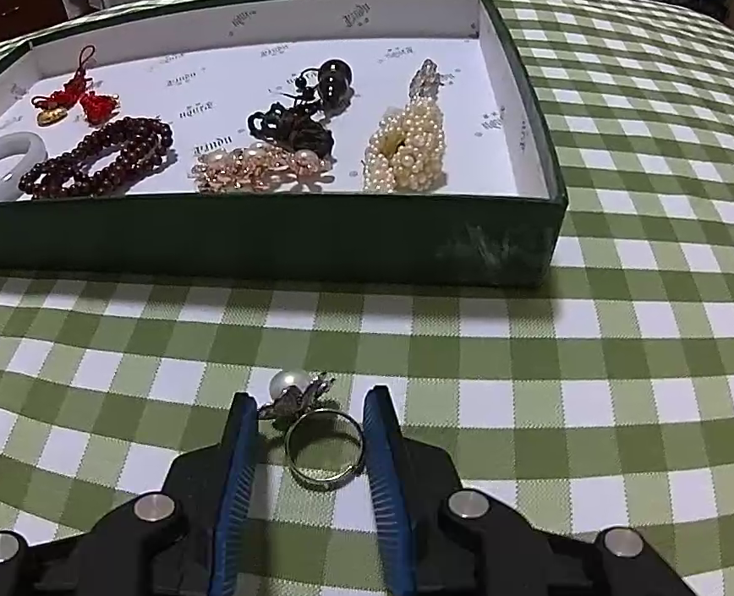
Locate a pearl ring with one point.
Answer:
[319,437]

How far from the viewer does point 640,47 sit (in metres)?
0.286

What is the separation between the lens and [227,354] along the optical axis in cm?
14.7

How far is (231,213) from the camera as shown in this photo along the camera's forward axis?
0.141m

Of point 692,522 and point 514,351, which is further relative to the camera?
point 514,351

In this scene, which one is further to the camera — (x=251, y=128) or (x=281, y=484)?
(x=251, y=128)

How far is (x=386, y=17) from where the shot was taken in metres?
0.282

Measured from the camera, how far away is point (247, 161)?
0.192 meters

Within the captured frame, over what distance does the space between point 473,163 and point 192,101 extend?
154mm

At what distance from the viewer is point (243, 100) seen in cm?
24.6

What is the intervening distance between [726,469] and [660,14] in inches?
18.65

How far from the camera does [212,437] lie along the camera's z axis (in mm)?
129

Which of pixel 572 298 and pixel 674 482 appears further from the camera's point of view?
pixel 572 298

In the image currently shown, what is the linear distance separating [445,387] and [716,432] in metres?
0.082

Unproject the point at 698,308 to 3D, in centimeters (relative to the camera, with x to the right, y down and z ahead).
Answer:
(11.2, 0.4, 14.8)

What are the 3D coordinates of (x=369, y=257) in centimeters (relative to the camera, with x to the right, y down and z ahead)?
(0.1, -1.2, 15.2)

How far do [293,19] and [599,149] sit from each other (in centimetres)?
19.9

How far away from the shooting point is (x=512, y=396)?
5.25 inches
